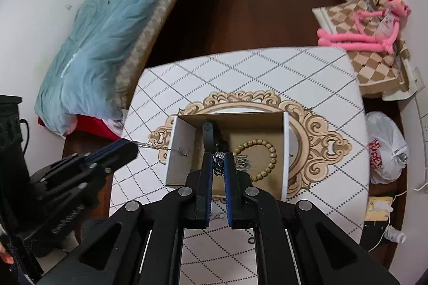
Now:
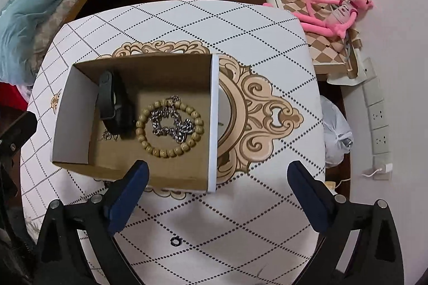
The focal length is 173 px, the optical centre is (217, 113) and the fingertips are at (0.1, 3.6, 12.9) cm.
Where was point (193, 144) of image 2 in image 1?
[269, 171]
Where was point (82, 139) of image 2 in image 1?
[186, 166]
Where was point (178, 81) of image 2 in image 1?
[259, 126]
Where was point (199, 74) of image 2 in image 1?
[275, 122]
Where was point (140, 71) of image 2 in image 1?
[231, 121]
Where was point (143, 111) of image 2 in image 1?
[235, 149]
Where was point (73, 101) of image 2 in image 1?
[180, 141]
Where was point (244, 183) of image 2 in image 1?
[306, 197]
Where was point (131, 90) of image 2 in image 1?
[224, 133]
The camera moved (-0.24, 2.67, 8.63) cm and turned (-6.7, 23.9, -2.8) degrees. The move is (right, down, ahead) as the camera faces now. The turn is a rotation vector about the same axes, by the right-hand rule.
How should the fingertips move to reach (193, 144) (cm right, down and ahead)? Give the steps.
Same point in image 1: (269, 171)
Lens distortion: small
With the camera's turn undone = (269, 171) rotated by (6.7, -23.9, 2.8) degrees = (193, 148)
Disparity in y = 148 − 144 = 4 px, too small to triangulate
Depth by eye ≈ 19.6 cm
Right of the camera = (x − centre x) × depth / focal length = (193 − 217) × 19.6 / 173 = -2.7 cm
Down from the camera = (y − centre y) × depth / focal length = (144 − 113) × 19.6 / 173 = 3.5 cm
Offset = (right, down, depth) − fingertips = (-2.7, 3.5, 19.6) − (0.1, 3.6, 12.9) = (-2.8, -0.1, 6.7) cm
Would closing now pinch that exact spot? no
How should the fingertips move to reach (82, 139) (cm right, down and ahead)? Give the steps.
Same point in image 1: (186, 166)
Lens distortion: too large to triangulate
Depth by eye ≈ 17.5 cm
Right of the camera ≈ -17.9 cm
Down from the camera ≈ 3.3 cm
Offset = (right, down, depth) − fingertips = (-17.9, 3.3, 17.5) − (0.1, 3.6, 12.9) = (-18.0, -0.3, 4.6) cm
Would closing now pinch that exact spot? no
